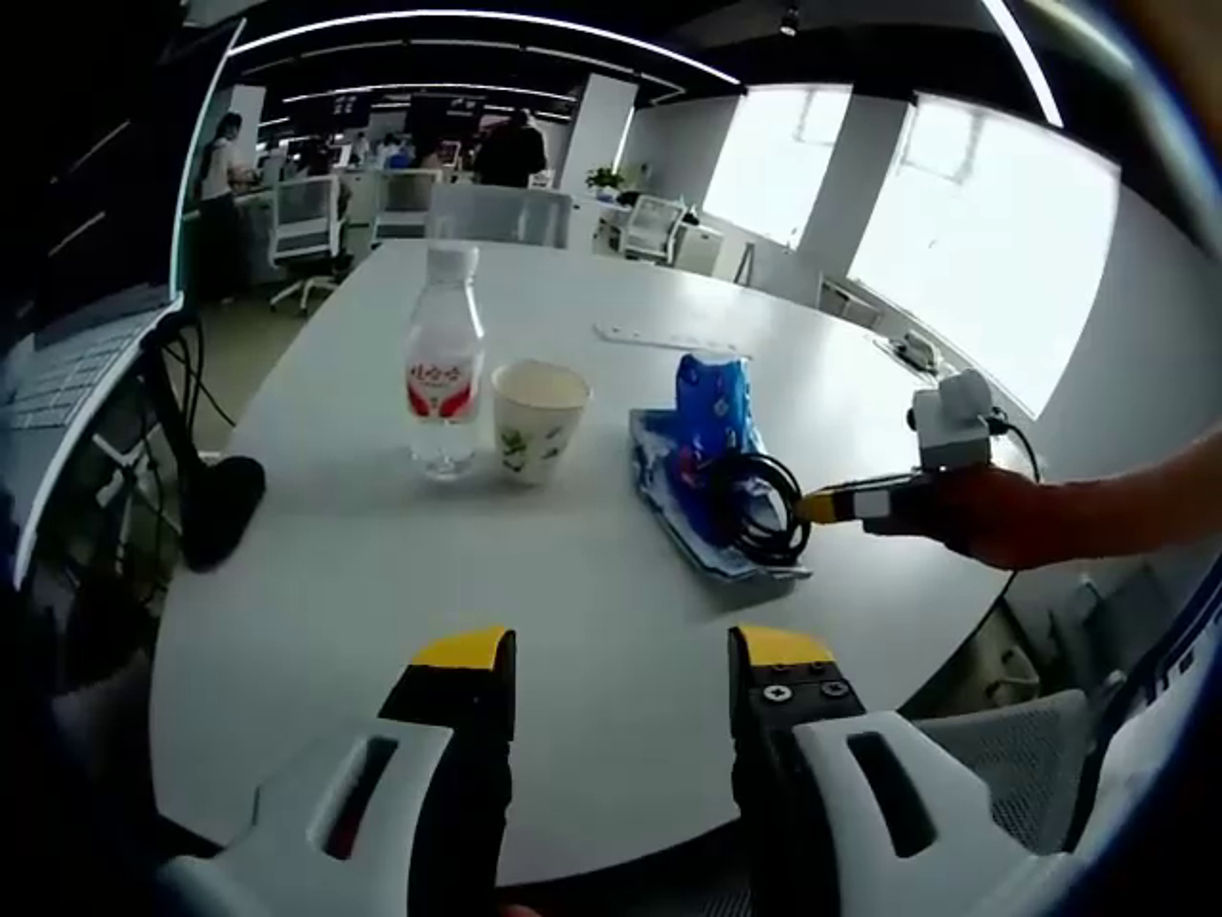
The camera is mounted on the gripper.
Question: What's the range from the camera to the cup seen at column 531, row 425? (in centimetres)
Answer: roughly 27.1 centimetres

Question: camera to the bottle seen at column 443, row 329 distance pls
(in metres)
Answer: roughly 0.218 metres

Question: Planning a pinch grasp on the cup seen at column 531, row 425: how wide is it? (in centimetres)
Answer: roughly 5.9 centimetres

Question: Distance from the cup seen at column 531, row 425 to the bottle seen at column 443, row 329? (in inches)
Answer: roughly 3.5 inches

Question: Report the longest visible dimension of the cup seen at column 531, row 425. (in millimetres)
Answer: roughly 91 millimetres

